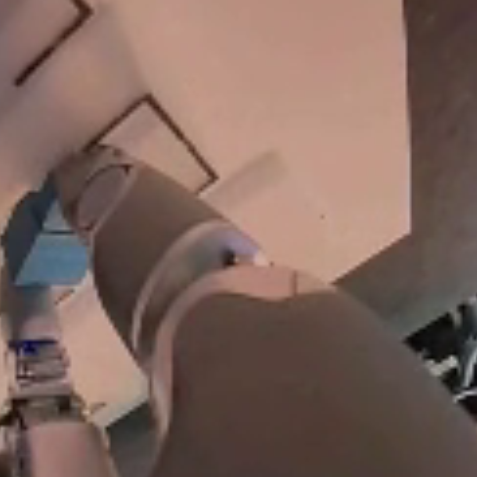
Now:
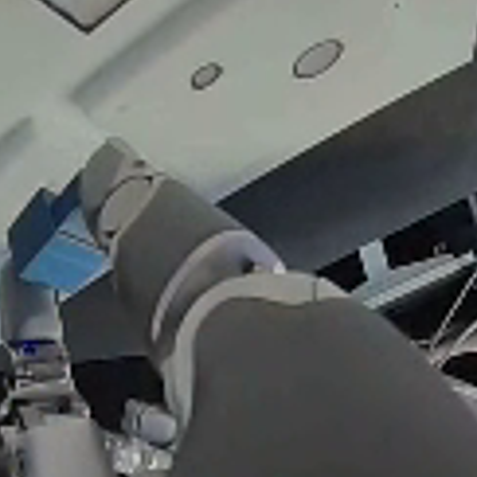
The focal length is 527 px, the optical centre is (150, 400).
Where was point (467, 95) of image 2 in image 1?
[412, 254]
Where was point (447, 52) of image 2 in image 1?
[383, 232]
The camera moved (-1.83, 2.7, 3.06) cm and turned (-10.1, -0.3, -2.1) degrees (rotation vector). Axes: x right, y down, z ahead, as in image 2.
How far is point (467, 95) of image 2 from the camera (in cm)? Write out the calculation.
Same point in image 1: (412, 254)
Lens distortion: too large to triangulate
Depth by eye ≈ 28.1 cm
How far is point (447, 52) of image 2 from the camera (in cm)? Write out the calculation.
Same point in image 1: (383, 232)
Lens distortion: too large to triangulate
Depth by eye ≈ 22.3 cm
